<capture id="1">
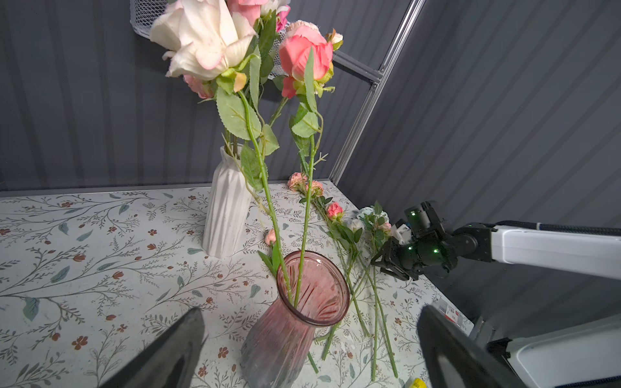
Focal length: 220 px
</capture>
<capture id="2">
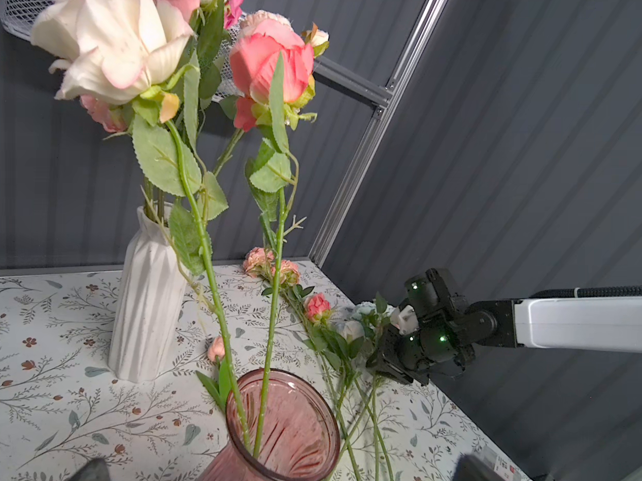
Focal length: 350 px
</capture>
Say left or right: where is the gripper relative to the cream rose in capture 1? right
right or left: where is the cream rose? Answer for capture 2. left
